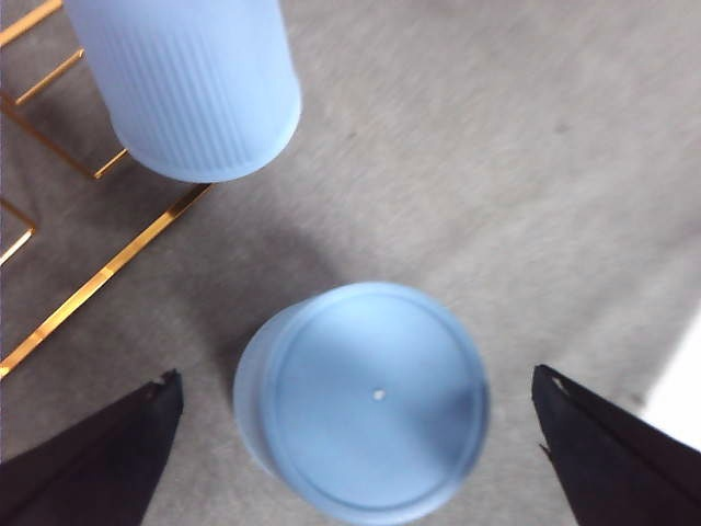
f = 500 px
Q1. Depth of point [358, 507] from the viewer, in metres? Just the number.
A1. 0.111

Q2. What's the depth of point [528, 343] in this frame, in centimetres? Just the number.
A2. 26.6

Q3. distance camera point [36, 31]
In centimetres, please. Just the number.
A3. 25.9

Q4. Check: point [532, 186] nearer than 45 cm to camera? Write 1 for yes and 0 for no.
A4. 1

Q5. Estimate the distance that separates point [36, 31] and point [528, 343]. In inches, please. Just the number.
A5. 12.1

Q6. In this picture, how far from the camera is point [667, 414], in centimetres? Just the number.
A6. 27.0

